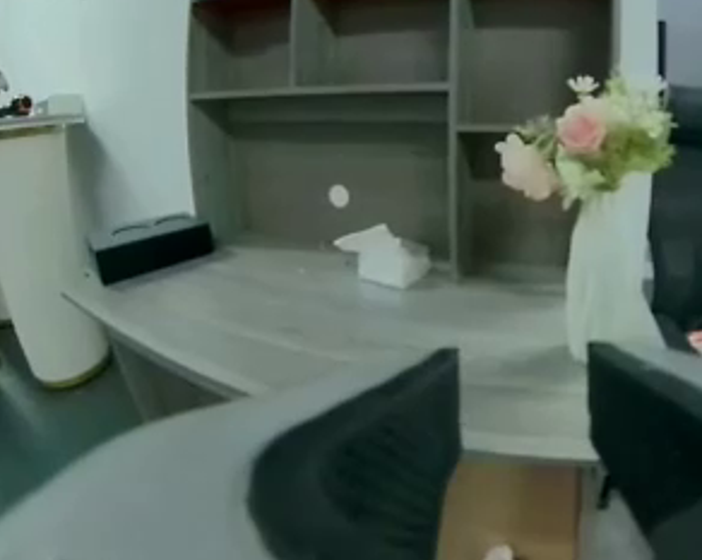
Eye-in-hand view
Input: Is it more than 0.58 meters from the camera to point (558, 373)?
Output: No
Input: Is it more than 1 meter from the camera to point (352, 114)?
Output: No
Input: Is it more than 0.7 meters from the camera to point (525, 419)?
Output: No
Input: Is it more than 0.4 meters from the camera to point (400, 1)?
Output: Yes
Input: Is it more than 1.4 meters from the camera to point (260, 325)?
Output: No
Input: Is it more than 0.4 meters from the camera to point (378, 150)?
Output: Yes
